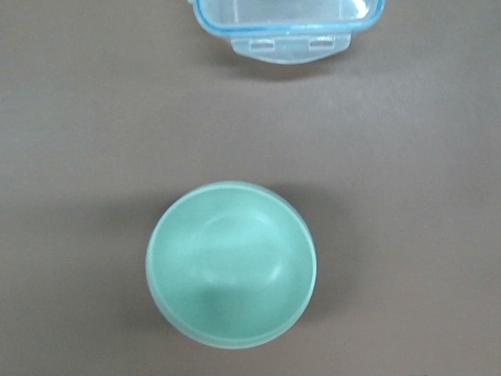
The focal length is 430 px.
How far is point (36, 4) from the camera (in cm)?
33.3
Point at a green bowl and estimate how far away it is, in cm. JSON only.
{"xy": [232, 257], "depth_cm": 37.0}
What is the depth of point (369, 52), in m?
0.346
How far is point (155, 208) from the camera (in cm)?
36.4
